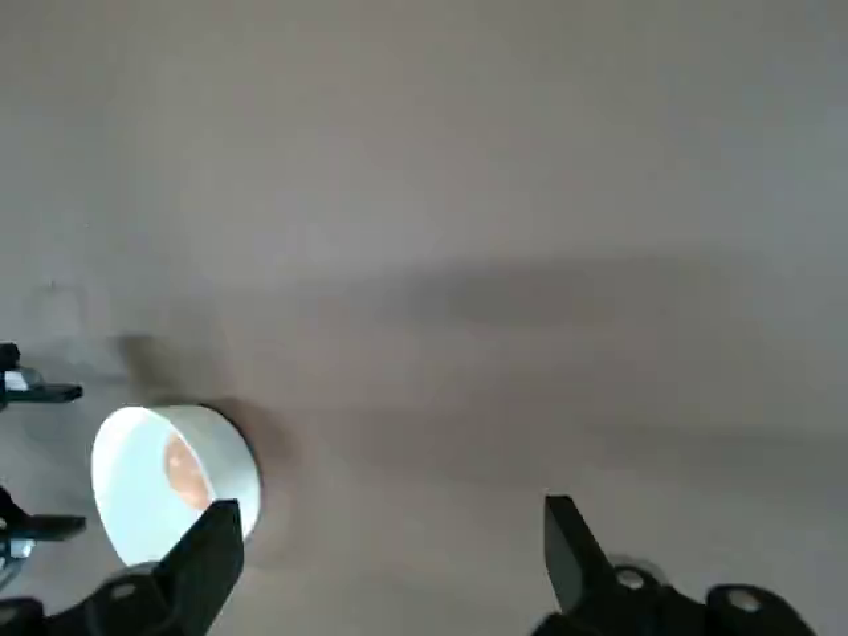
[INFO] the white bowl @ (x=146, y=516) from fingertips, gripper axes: Left by 8 inches / down by 5 inches / forward by 8 inches.
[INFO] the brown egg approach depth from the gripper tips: 8 inches.
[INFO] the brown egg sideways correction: Left by 7 inches.
